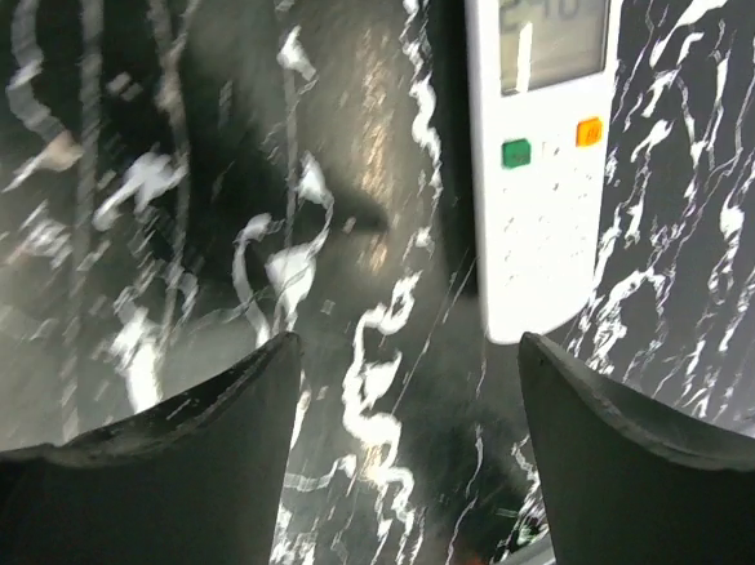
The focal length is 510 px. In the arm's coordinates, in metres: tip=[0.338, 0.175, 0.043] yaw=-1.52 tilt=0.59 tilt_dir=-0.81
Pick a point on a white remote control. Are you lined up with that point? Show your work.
White remote control: at (542, 147)
Where the gripper would land: (370, 298)
Error right in the picture ≈ 0.059 m
Error up in the picture ≈ 0.047 m
Picture right, in the arm's axes = (cos(yaw), sin(yaw)) = (cos(-1.52), sin(-1.52)) = (0.051, -0.999)
Picture up, in the arm's axes = (-sin(yaw), cos(yaw)) = (0.999, 0.051)
Move = error right * picture right + error up * picture up = 0.059 * (0.051, -0.999) + 0.047 * (0.999, 0.051) = (0.050, -0.057) m
Goal = tip + move = (0.338, 0.175) + (0.050, -0.057) = (0.388, 0.118) m
Distance to move = sqrt(0.050^2 + (-0.057)^2) = 0.076 m
Lined up (within 0.02 m)? 0.076 >= 0.02, so no
